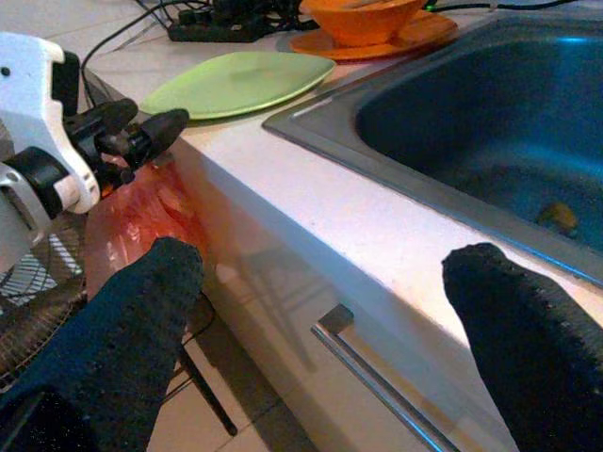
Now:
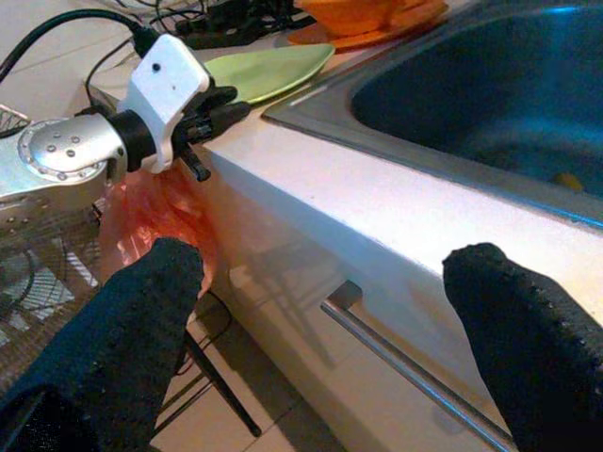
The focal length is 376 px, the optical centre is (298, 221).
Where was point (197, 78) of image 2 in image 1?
moved
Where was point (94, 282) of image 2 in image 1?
[78, 270]
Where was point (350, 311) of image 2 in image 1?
[340, 336]
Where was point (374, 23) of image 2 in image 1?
[381, 35]
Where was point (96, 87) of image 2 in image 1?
[92, 71]
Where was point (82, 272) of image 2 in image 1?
[66, 260]
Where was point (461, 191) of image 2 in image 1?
[462, 231]
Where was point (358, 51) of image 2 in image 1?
[364, 64]
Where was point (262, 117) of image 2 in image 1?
[263, 126]
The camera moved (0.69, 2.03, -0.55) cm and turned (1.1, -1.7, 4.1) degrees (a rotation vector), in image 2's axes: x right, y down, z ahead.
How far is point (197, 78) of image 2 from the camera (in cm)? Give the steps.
In image 1: it moved, so can't triangulate
Depth by eye ≈ 27.2 cm
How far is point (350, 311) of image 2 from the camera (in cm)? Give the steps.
In image 1: (340, 336)
Lens distortion: small
With the camera's turn undone = (340, 336) rotated by (-1.1, 1.7, -4.1) degrees = (360, 341)
Parallax in y = 341 - 311 = 30 px
Pixels from centre = 341 - 221 = 120 px
Depth = (focal length × move down - pixels from centre × move ahead) / parallax = (376 × 2.03 - 120 × (-0.55)) / 30 = (763.28 - (-66)) / 30 = 829.28 / 30 = 27.6 cm
